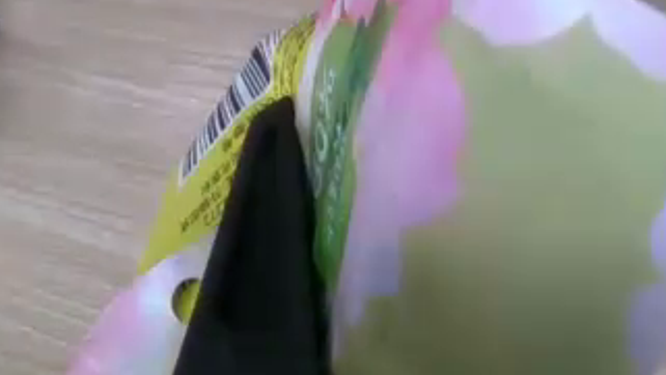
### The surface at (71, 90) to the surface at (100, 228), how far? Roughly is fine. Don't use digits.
Nine centimetres

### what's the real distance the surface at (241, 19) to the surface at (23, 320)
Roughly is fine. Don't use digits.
Twenty centimetres

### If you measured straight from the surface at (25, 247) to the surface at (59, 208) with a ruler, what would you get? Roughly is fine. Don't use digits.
Three centimetres

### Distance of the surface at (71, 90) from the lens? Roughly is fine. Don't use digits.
Thirty-seven centimetres

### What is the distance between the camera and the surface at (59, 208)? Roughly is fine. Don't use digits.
Thirty-five centimetres

